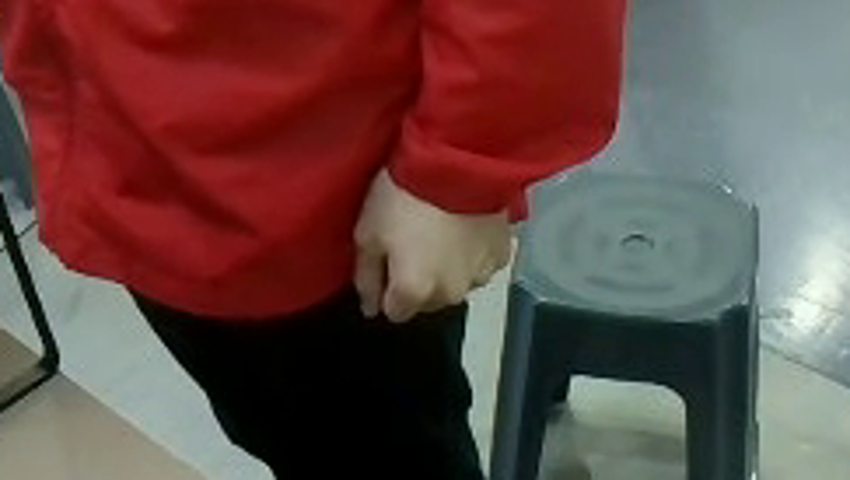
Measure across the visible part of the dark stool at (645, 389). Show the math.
Physical size ≈ 27.4 cm
Edges: (503, 376), (754, 400)
Size in the image = sqrt((754 - 503)^2 + (400 - 376)^2) = 252 px
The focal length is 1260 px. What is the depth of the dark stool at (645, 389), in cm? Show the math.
Distance from the camera = focal length * physical size / size in the image = 1260 * 27.4 / 252 = 137.0 cm
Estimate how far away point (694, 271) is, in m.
1.276
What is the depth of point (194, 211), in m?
0.676
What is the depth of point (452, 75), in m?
0.554
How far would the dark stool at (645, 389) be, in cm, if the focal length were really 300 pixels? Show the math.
Distance from the camera = focal length * physical size / size in the image = 300 * 27.4 / 252 = 32.6 cm
